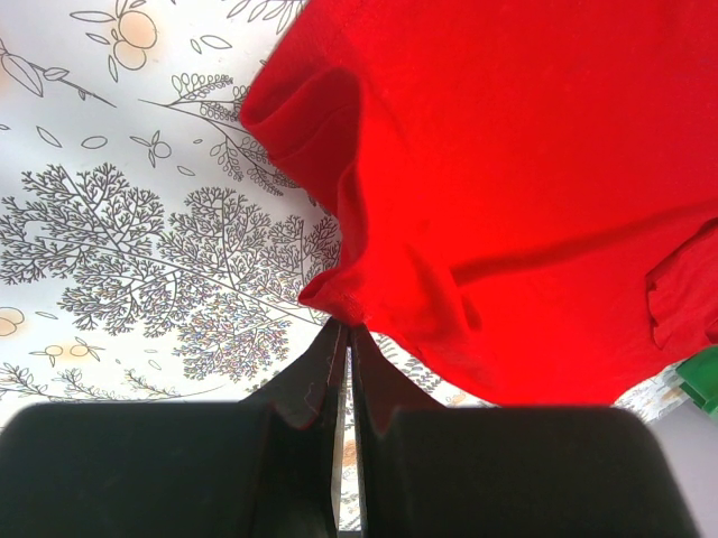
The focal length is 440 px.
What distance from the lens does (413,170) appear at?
197mm

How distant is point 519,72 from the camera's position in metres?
0.19

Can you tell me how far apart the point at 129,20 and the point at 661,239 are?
0.36 meters

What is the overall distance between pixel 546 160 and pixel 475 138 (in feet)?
0.18

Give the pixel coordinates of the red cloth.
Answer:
(337,296)

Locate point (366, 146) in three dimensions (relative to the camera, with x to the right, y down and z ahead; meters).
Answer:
(0.006, -0.049, 0.171)

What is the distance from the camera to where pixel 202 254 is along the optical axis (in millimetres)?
180

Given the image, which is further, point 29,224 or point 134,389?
point 134,389

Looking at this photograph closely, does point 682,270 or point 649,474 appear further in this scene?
point 682,270

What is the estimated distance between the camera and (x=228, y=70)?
0.14m

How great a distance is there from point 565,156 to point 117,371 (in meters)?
0.25

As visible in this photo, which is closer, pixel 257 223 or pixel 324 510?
pixel 324 510

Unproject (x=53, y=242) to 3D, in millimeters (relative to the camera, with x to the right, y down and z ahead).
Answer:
(-104, -11, 153)

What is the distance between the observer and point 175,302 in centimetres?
18.9

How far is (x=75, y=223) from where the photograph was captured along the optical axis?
0.498 ft

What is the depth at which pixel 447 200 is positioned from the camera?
216 millimetres

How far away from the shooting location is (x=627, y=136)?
0.795 feet

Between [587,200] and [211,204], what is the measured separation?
21.9cm
